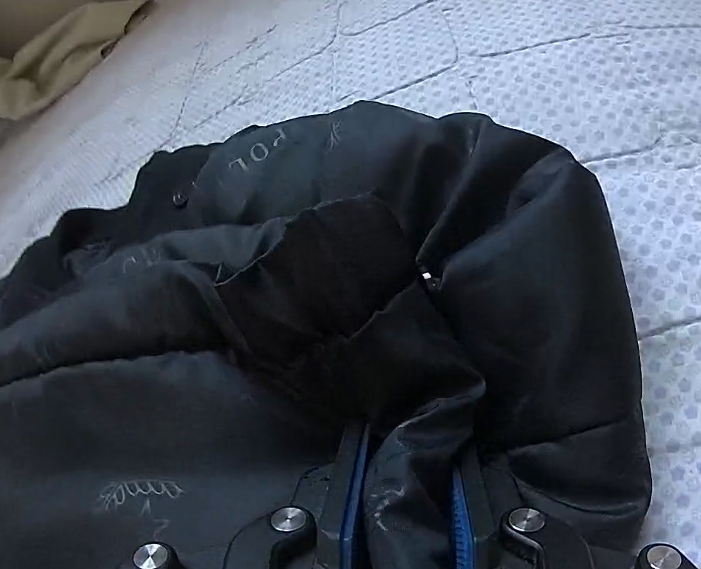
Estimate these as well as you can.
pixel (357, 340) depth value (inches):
4.3
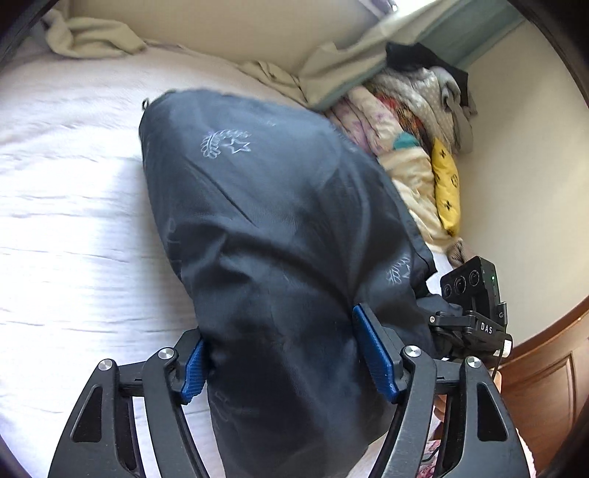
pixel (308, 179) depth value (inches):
4.9
